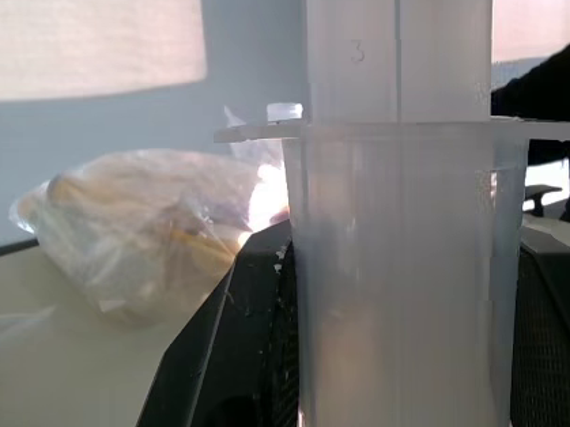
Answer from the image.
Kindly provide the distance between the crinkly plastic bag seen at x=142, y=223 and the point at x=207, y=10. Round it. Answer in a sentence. A string stretched from the crinkly plastic bag seen at x=142, y=223 to the point at x=207, y=10 would measure 59 cm.
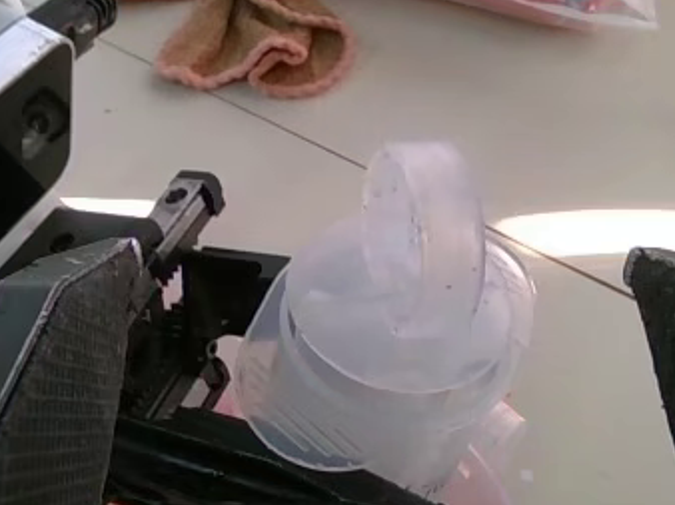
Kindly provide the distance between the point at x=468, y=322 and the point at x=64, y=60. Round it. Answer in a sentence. A string stretched from the point at x=468, y=322 to the point at x=64, y=60 would measure 9 cm.
